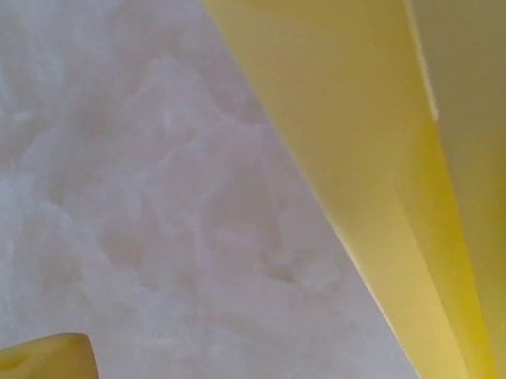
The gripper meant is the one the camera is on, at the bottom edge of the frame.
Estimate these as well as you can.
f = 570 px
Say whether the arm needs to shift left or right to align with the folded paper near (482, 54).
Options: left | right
right
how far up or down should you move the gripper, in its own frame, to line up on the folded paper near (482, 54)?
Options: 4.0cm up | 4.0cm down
4.0cm up
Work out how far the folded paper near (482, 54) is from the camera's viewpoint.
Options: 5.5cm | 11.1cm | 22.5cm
11.1cm
